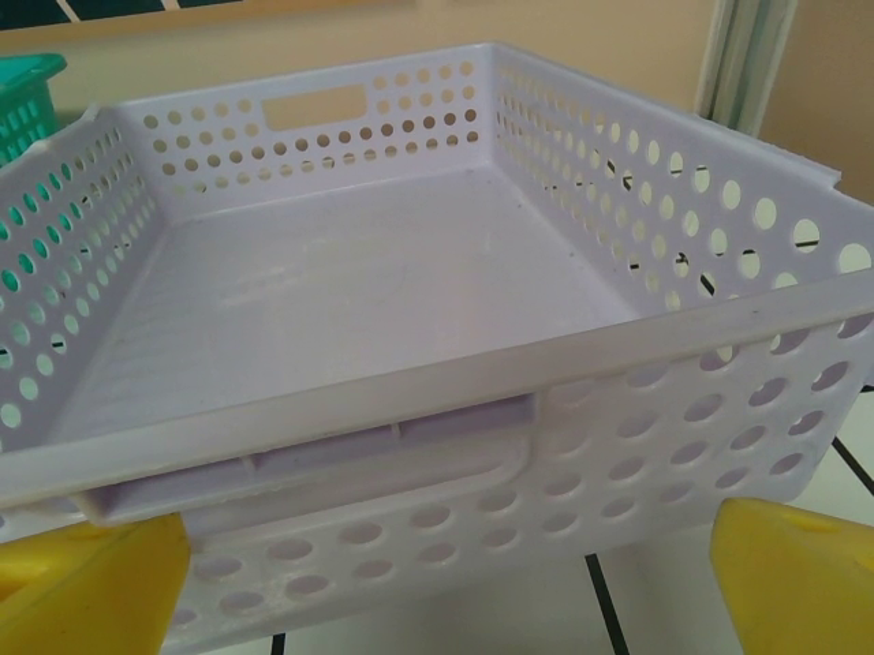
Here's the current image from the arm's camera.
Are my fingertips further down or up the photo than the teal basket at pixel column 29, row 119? down
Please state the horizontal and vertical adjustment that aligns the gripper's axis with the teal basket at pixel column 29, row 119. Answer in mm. 235mm left and 46mm up
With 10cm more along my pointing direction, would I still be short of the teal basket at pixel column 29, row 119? yep
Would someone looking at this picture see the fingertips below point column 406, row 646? nope
